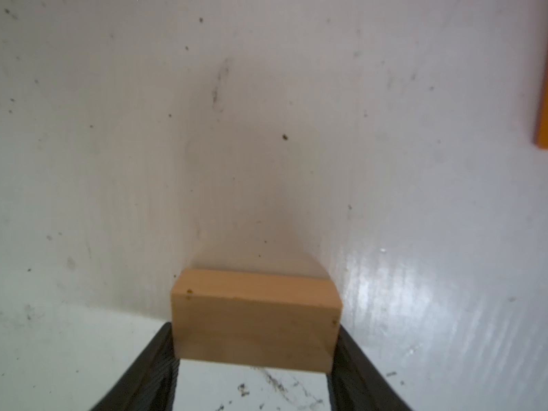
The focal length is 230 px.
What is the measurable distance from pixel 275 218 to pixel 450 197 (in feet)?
0.191

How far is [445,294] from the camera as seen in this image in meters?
0.091

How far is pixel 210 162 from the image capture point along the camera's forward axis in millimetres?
80

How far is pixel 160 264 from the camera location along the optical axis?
0.298 ft

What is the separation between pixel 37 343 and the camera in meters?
0.105

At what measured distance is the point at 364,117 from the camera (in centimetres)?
7.6

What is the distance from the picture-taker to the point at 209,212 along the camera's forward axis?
0.085m

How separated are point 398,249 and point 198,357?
82 millimetres

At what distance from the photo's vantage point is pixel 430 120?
0.075 metres

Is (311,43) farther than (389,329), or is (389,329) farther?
(389,329)

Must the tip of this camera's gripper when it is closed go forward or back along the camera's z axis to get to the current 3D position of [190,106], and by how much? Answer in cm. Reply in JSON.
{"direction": "back", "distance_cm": 2.0}

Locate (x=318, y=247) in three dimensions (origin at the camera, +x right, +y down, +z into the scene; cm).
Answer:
(1.6, 1.5, 8.7)

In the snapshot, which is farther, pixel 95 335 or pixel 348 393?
pixel 95 335

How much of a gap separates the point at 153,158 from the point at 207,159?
20mm

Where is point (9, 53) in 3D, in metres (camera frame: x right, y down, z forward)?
(-0.092, -0.050, 0.071)

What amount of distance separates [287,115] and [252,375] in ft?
0.350

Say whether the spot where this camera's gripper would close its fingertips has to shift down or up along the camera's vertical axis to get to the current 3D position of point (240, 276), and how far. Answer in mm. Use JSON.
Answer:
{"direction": "up", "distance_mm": 24}

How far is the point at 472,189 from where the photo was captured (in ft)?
0.265

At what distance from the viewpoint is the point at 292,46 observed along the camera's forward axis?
71 mm

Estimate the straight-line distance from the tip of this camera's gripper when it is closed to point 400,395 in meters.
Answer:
0.069

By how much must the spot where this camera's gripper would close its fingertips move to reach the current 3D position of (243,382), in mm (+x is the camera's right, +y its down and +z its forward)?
(-6, 28, 12)

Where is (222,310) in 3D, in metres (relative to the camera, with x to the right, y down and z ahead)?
(-0.018, 0.034, 0.079)

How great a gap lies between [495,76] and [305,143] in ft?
0.182

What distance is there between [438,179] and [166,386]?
0.114 meters
